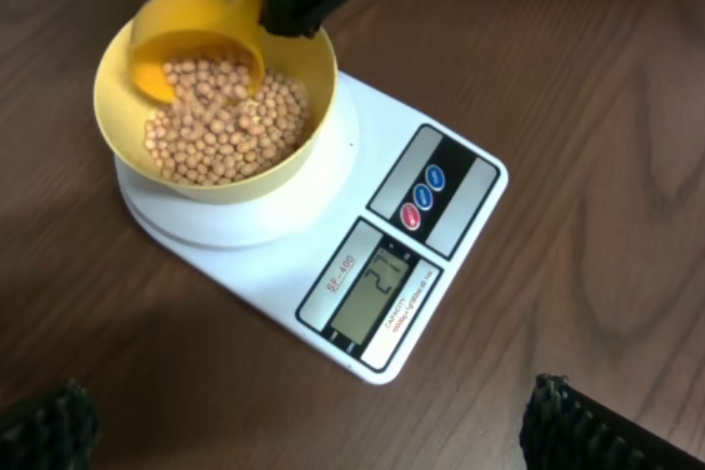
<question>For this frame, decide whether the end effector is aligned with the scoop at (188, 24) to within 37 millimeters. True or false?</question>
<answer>False</answer>
